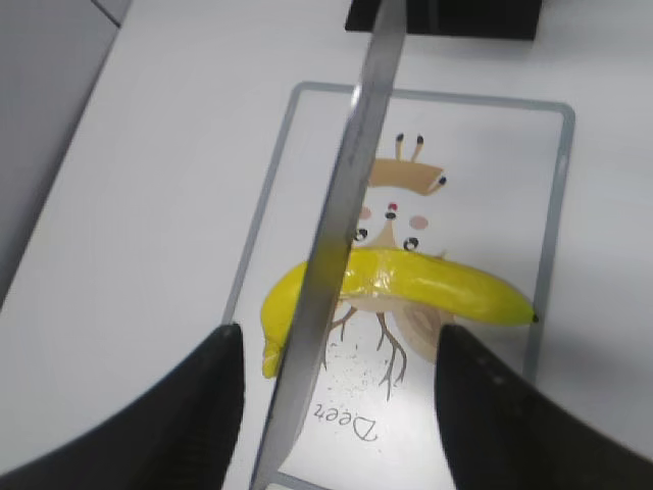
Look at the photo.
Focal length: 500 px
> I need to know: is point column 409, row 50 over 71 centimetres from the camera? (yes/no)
no
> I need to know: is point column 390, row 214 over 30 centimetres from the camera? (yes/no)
yes
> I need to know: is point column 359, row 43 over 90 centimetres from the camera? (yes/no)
no
